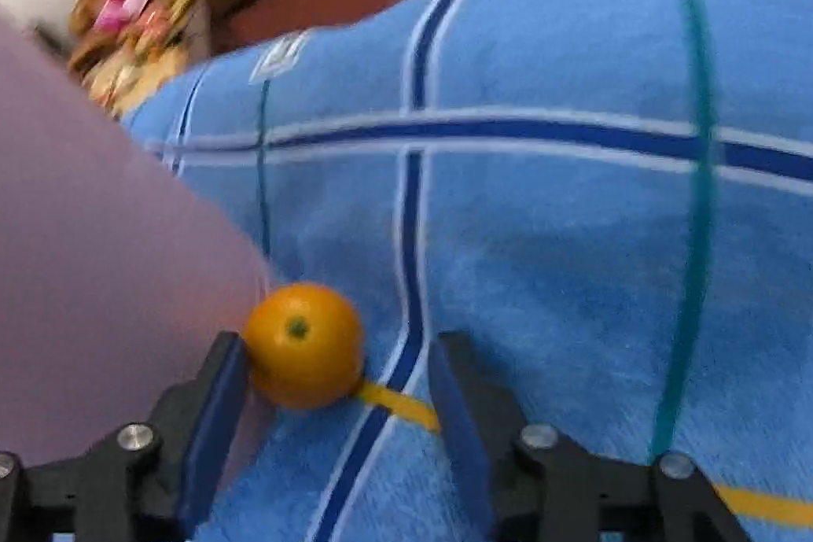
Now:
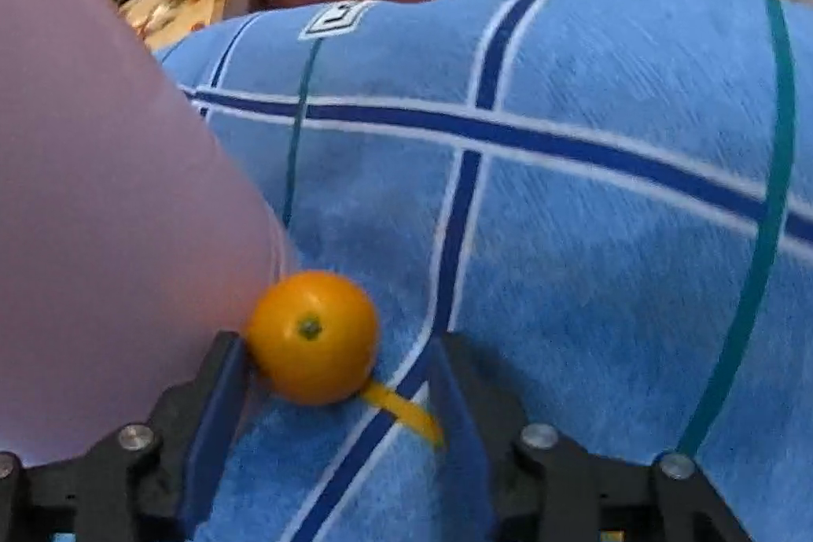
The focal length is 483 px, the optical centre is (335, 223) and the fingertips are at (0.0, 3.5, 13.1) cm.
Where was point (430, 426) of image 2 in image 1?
[423, 413]
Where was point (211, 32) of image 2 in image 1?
[174, 86]
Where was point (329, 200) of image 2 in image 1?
[301, 224]
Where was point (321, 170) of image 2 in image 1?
[289, 199]
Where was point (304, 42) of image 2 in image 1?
[254, 84]
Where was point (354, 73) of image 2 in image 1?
[302, 103]
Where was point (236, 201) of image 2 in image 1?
[216, 237]
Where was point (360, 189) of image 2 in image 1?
[325, 208]
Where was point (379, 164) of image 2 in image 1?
[338, 183]
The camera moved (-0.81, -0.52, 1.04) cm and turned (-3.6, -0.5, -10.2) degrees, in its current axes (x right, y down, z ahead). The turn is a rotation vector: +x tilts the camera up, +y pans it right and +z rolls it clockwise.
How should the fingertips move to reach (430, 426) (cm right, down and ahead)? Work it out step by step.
Same point in image 1: (423, 413)
Lens distortion: too large to triangulate
Depth by eye ≈ 11.3 cm
Right of the camera ≈ 2.4 cm
Down from the camera ≈ 5.1 cm
From the fingertips = (right, down, depth) - fingertips = (2.4, 5.1, 11.3) - (0.0, 3.5, 13.1) = (2.4, 1.6, -1.8) cm
Would the fingertips close on that exact spot? maybe
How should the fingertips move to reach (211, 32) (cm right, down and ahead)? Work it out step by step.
Same point in image 1: (174, 86)
Lens distortion: too large to triangulate
Depth by eye ≈ 26.2 cm
Right of the camera ≈ -7.3 cm
Down from the camera ≈ -11.3 cm
From the fingertips = (right, down, depth) - fingertips = (-7.3, -11.3, 26.2) - (0.0, 3.5, 13.1) = (-7.3, -14.8, 13.1) cm
Would the fingertips close on that exact spot? no
